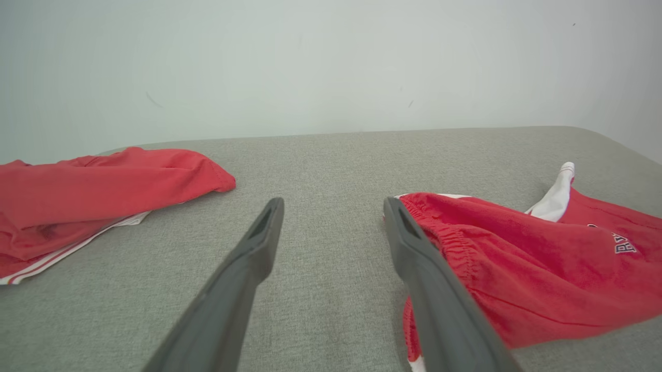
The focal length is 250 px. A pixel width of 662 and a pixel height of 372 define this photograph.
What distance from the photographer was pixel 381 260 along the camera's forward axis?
0.735ft

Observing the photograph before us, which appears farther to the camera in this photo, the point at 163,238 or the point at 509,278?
the point at 163,238

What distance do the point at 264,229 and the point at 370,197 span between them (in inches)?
8.21

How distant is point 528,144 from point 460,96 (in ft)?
0.78

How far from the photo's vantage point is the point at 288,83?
53.8 centimetres

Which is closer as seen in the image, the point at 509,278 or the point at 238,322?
the point at 238,322

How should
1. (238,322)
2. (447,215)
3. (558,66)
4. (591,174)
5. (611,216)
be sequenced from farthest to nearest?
1. (558,66)
2. (591,174)
3. (611,216)
4. (447,215)
5. (238,322)

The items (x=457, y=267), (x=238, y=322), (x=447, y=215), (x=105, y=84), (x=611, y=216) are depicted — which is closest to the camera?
(x=238, y=322)

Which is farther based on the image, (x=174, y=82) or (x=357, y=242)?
(x=174, y=82)

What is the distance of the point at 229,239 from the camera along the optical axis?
23.8cm

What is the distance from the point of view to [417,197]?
0.22 m

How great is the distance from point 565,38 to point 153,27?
0.89 metres

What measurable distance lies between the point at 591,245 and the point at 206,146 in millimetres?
472

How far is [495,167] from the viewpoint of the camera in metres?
0.35

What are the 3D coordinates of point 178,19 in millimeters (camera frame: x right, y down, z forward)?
(-274, -289, 446)

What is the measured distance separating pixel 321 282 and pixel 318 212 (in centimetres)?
7.9

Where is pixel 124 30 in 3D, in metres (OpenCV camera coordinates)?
(-0.371, -0.270, 0.441)

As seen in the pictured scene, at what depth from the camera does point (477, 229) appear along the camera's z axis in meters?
0.19

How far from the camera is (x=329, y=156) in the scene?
1.187 feet

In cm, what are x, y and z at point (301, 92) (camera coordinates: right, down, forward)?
(-6.0, -19.0, 55.3)

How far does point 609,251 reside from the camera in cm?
19.9

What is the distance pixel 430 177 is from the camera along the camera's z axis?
323 millimetres

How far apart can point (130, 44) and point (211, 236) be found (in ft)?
1.49
